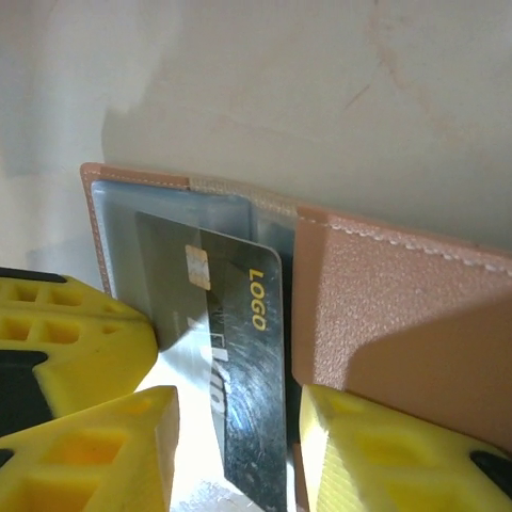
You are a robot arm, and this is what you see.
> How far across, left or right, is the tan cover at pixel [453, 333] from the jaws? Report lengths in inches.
right: 1.3
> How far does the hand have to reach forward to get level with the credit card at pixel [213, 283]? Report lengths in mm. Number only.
24
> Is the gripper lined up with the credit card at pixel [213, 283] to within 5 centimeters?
Yes.
